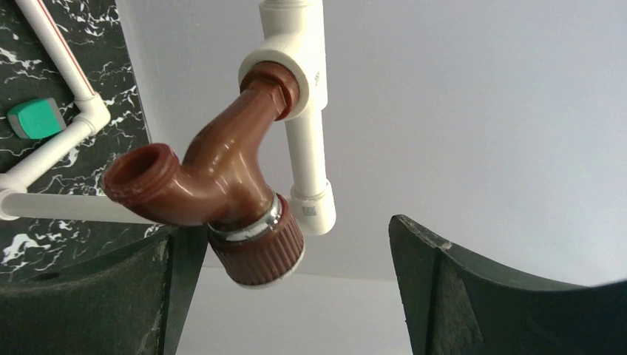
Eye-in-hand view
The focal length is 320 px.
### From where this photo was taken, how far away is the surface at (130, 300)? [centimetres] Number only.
8.5

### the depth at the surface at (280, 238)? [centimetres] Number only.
13.1

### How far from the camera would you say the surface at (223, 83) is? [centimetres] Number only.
60.0

